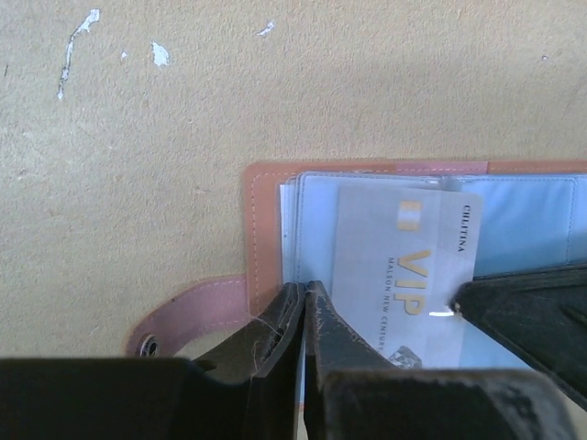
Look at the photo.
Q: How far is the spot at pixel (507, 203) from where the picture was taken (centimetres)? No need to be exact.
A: 16 cm
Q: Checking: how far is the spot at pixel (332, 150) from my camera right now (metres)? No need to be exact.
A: 0.15 m
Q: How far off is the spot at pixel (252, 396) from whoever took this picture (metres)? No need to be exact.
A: 0.05 m
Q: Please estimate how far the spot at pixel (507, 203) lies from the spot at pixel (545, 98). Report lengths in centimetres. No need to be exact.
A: 5 cm
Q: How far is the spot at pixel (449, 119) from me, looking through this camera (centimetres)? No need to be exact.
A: 16 cm
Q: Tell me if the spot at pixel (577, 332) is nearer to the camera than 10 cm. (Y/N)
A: N
